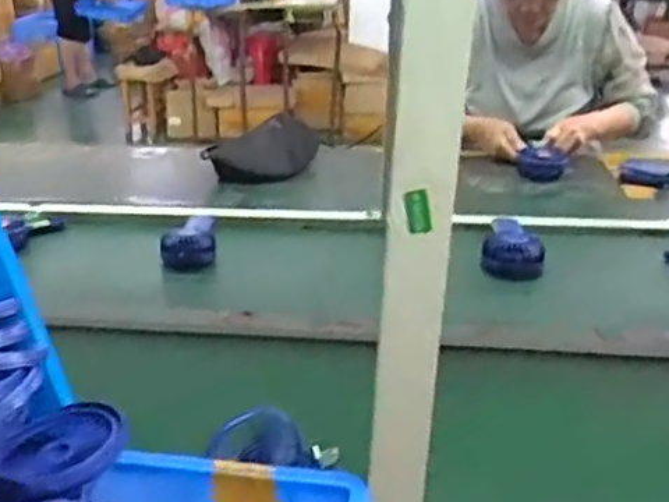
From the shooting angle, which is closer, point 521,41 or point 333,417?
point 333,417

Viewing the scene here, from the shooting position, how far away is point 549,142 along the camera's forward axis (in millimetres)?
1666

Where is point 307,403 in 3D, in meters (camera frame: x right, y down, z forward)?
(-0.043, 0.231, 1.221)

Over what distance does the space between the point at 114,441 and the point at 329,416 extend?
0.672 metres

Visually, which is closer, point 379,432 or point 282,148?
point 379,432

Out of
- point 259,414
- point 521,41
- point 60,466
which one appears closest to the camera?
point 60,466

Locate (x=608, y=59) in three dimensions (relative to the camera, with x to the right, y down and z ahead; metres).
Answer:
(0.584, -0.416, 1.838)

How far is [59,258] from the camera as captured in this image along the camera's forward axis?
1.417 meters

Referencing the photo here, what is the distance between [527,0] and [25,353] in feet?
4.759

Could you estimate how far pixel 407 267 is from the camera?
545 mm

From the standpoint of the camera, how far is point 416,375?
0.566 meters

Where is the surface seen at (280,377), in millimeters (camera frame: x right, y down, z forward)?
(-83, 191, 1217)

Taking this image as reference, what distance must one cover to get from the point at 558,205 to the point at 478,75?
0.513 metres

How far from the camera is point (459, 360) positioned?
1190mm

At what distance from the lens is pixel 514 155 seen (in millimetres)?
1640

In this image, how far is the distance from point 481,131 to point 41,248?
91.6 centimetres

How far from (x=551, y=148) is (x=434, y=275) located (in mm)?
1172

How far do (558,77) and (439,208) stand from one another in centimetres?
136.7

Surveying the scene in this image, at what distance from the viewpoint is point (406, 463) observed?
602 mm

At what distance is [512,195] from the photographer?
1529mm

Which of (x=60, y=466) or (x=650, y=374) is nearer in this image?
(x=60, y=466)

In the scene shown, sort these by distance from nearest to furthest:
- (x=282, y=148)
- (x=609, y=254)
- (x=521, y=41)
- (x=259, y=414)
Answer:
(x=259, y=414), (x=609, y=254), (x=282, y=148), (x=521, y=41)

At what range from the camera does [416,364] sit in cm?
56.3
